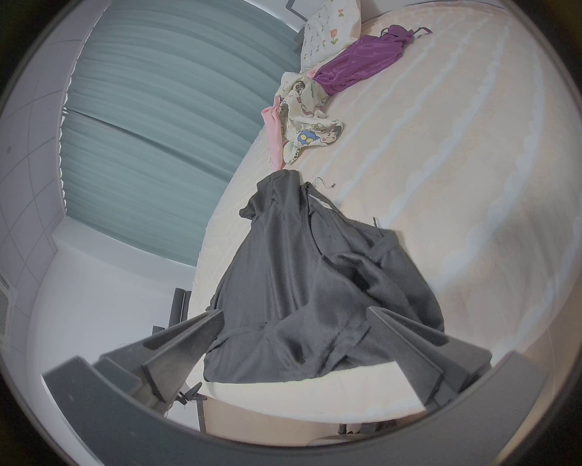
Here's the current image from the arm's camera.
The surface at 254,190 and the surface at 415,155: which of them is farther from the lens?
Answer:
the surface at 254,190
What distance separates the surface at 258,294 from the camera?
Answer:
27.9 cm
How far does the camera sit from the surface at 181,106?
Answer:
100.9 cm
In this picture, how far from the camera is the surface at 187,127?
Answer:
116.5 cm
